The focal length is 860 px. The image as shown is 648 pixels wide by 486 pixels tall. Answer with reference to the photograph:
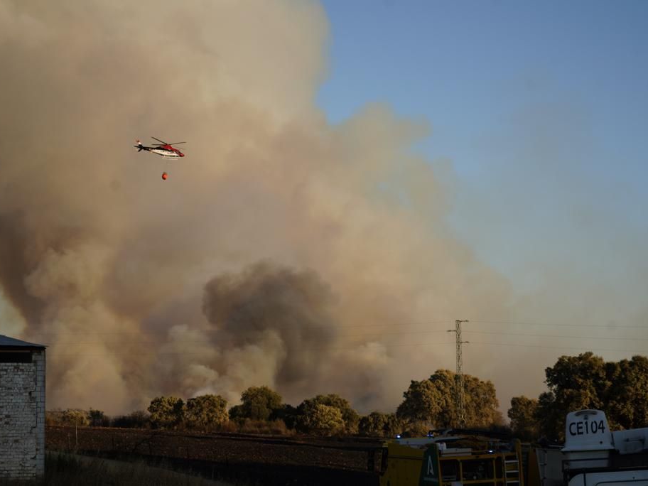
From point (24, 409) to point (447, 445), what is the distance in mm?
15860

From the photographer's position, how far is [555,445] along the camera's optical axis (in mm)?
17133

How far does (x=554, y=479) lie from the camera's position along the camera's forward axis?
16.6 metres

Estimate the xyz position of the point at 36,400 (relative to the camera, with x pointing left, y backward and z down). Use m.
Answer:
(9.33, -27.70, 5.11)

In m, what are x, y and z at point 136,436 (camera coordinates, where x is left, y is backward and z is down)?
(13.19, -59.94, 13.58)

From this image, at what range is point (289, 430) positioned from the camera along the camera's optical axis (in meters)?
79.4

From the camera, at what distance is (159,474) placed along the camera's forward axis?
32.2 meters

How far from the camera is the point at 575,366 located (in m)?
52.3

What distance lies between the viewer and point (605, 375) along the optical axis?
51.4 m

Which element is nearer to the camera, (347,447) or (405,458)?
(405,458)

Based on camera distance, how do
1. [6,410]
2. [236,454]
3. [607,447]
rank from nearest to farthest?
[607,447], [6,410], [236,454]

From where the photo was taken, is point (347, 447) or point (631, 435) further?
point (347, 447)

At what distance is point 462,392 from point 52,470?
41.6 metres

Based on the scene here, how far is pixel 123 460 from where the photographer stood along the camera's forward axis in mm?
41359

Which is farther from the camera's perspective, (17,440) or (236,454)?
(236,454)

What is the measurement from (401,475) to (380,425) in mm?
63533

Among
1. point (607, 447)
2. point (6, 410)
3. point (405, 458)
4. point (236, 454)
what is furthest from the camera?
point (236, 454)

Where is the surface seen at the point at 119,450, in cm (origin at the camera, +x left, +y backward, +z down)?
(1163, -4863, 1183)

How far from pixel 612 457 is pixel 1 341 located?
2060 centimetres

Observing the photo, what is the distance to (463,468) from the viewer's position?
16076 mm

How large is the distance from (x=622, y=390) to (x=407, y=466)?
121 ft

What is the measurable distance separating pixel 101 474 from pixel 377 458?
14.4 meters

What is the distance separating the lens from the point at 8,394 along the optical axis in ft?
89.6
